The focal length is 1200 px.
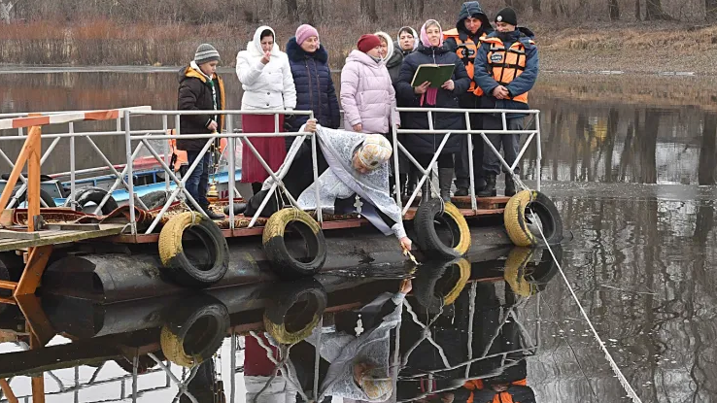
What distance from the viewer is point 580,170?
17476mm

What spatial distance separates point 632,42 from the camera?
44.8 metres

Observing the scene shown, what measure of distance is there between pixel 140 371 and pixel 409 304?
2505 mm

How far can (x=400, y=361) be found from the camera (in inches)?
284

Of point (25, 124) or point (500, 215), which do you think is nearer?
point (25, 124)

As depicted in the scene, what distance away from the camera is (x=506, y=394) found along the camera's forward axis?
21.7ft

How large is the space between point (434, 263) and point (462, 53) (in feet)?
7.66

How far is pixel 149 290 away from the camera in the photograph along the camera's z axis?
8.80 metres

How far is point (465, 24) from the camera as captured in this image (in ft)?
38.6

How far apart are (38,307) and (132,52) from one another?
36.6 metres

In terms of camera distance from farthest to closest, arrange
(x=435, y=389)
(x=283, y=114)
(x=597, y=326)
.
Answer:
(x=283, y=114) → (x=597, y=326) → (x=435, y=389)

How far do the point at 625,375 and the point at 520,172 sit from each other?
11053 millimetres

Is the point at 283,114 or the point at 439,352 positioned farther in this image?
the point at 283,114

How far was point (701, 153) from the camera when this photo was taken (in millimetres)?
19565

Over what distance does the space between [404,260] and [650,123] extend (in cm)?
1606

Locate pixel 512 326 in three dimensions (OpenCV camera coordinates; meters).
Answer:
(1.05, 0.85, 8.20)

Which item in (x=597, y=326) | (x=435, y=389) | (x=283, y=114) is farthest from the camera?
(x=283, y=114)

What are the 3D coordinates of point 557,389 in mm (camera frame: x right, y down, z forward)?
(1104, 1047, 6677)

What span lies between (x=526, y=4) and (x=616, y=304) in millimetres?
46825

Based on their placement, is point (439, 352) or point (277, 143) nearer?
point (439, 352)

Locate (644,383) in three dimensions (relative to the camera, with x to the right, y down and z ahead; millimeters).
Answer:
(1616, 1026, 6796)

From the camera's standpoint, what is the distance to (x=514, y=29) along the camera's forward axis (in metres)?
11.7

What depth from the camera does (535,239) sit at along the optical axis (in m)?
11.4
